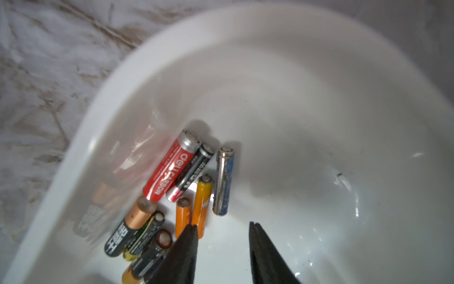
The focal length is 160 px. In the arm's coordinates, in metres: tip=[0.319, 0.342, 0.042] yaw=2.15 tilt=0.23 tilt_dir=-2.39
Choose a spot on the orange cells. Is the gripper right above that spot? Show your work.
Orange cells: at (202, 204)
Where the gripper would land: (225, 213)
Gap right in the picture ~ -0.016 m
Gap up in the picture ~ 0.007 m
Picture right, in the arm's axes = (cos(yaw), sin(yaw)) = (cos(2.15), sin(2.15)) = (-0.547, 0.837)
Picture up, in the arm's axes = (-sin(yaw), cos(yaw)) = (-0.837, -0.547)
Move = gap right * picture right + gap up * picture up = -0.016 * (-0.547, 0.837) + 0.007 * (-0.837, -0.547) = (0.003, -0.017) m
New position = tip + move = (0.319, 0.342) + (0.003, -0.017) = (0.322, 0.325) m
Length of the move = sqrt(0.003**2 + (-0.017)**2) = 0.017 m
Lined up (within 0.02 m)? 0.017 < 0.02, so yes
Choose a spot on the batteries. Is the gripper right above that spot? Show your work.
Batteries: at (184, 205)
Where the gripper would land: (225, 213)
Gap right in the picture ~ -0.029 m
Gap up in the picture ~ 0.006 m
Picture right, in the arm's axes = (cos(yaw), sin(yaw)) = (cos(2.15), sin(2.15)) = (-0.547, 0.837)
Picture up, in the arm's axes = (-sin(yaw), cos(yaw)) = (-0.837, -0.547)
Move = gap right * picture right + gap up * picture up = -0.029 * (-0.547, 0.837) + 0.006 * (-0.837, -0.547) = (0.011, -0.028) m
New position = tip + move = (0.319, 0.342) + (0.011, -0.028) = (0.330, 0.314) m
Length of the move = sqrt(0.011**2 + (-0.028)**2) = 0.030 m
Lined up (within 0.02 m)? 0.030 >= 0.02, so no
